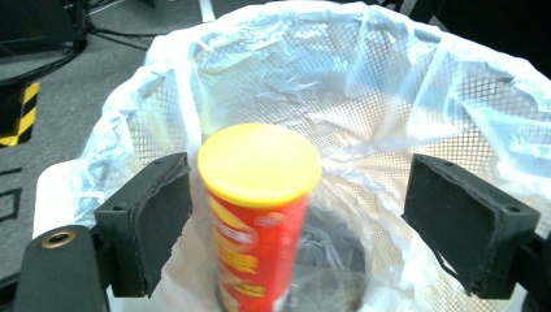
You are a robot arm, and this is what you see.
Q1. Depth to the red crisp tube @ (x=260, y=220), please. Use millimeters. No need to be exact.
A1. 144 millimetres.

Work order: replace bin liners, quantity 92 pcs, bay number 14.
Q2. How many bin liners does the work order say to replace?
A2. The work order says to replace 92 bin liners.

Q3. What's the depth of the point at (x=215, y=29) in this frame? Use millimeters. No need to be exact.
A3. 153 millimetres.

Q4. Could you estimate how far the point at (x=394, y=103) is from the camera? Use millimeters. No need to be exact.
A4. 204 millimetres.

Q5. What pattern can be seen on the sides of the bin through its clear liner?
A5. The sides have a fine mesh or grid pattern.

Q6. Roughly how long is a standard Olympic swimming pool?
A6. A standard Olympic swimming pool is 50 metres long.

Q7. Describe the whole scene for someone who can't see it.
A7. A red cylindrical container with a yellow top is between two black gripper fingers, over a pale mesh bin lined with a see-through plastic bag. Around the bin there is a grey floor with some black cables, and a yellow and black striped marking is visible at the left.

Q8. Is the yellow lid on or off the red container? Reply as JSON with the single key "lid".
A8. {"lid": "on"}

